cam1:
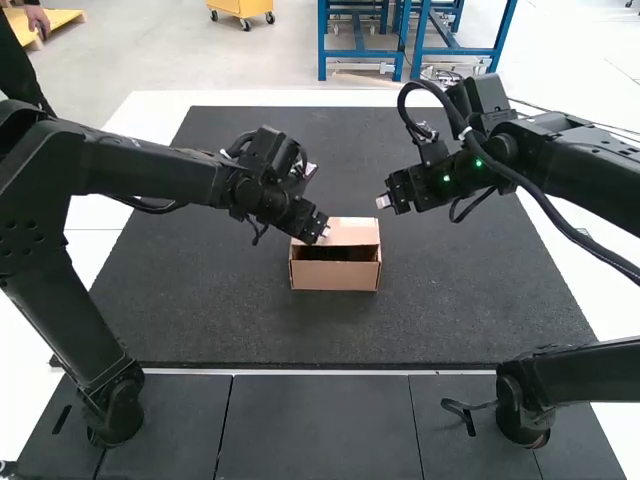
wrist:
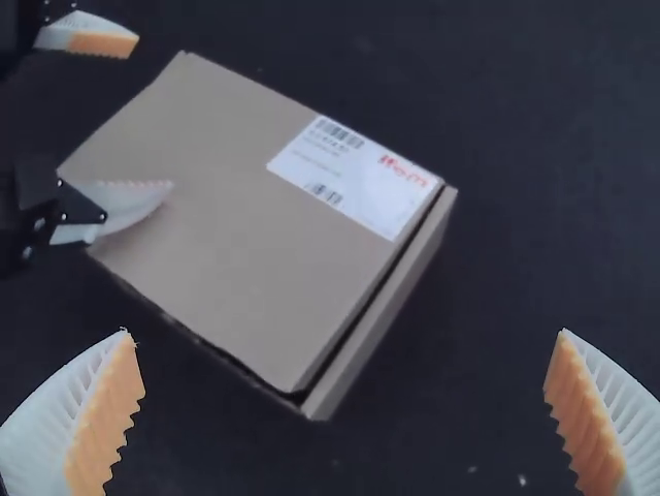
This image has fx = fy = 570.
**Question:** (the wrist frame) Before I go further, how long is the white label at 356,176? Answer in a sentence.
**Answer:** I'd put the white label at 356,176 at 7.0 cm.

